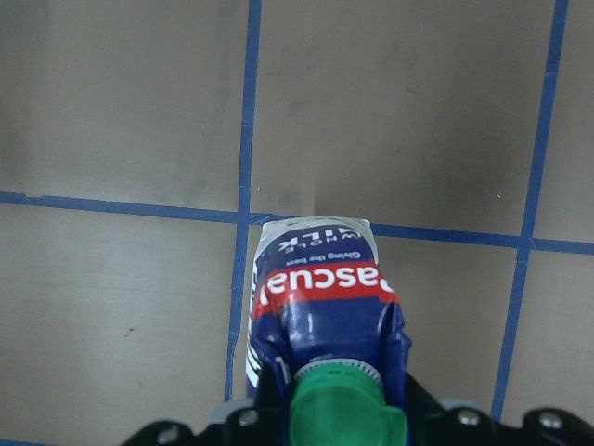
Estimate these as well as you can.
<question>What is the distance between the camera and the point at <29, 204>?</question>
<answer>14.8 in</answer>
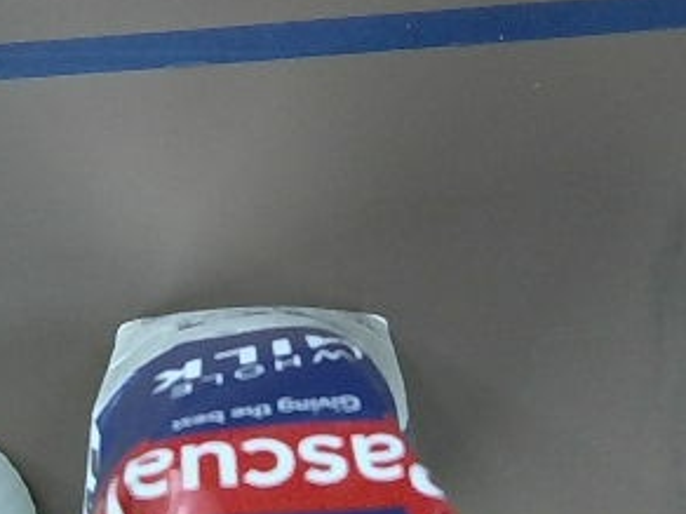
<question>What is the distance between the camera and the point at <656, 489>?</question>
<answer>12.6 in</answer>
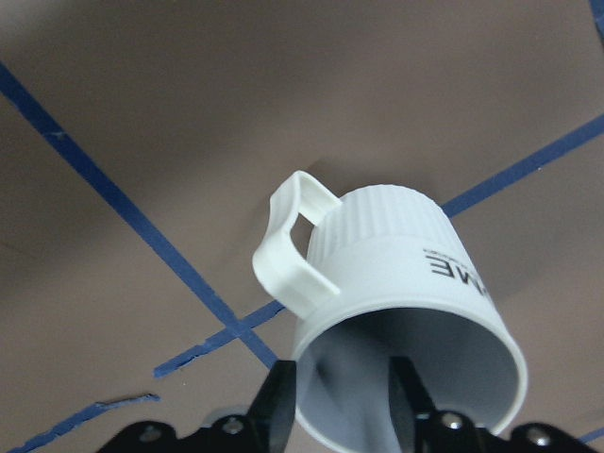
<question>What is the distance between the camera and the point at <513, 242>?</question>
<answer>9.7 in</answer>
